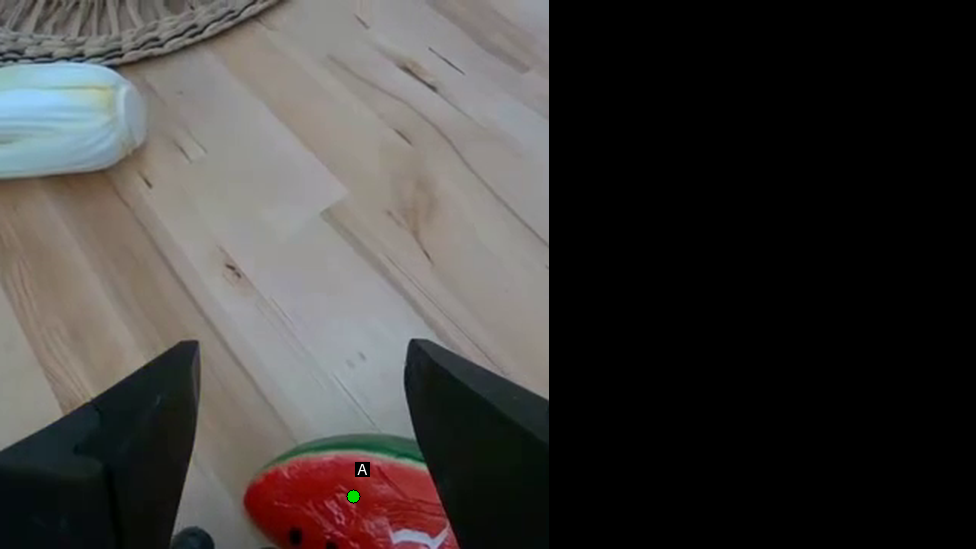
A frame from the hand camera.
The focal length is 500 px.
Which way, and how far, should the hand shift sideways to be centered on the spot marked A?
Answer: 2.1 cm right, more or less.
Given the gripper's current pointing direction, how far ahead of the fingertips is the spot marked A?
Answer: 3.8 cm in the pointing direction.
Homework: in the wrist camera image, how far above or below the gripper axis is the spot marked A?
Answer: About 7.6 cm down.
